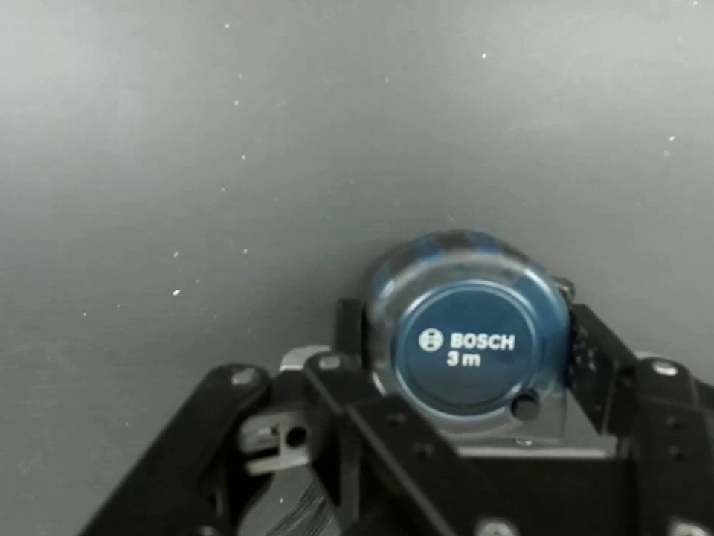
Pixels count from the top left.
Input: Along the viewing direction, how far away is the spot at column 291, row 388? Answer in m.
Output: 0.121
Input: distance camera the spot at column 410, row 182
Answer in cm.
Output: 18.5
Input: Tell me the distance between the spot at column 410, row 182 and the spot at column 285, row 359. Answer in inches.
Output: 2.9
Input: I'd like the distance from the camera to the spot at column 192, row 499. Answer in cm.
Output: 8.2
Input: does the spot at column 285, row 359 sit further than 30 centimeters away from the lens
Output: no
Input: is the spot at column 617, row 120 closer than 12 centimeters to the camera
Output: no
